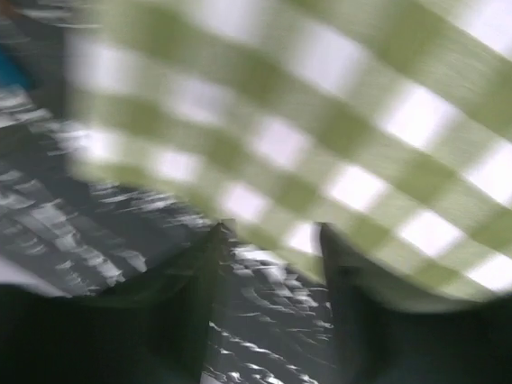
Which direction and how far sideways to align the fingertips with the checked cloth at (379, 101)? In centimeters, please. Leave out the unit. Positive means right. 4.8
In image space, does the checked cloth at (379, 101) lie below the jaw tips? no
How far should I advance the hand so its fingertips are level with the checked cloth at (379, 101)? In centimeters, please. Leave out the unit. 4.8
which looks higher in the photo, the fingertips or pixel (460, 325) the fingertips
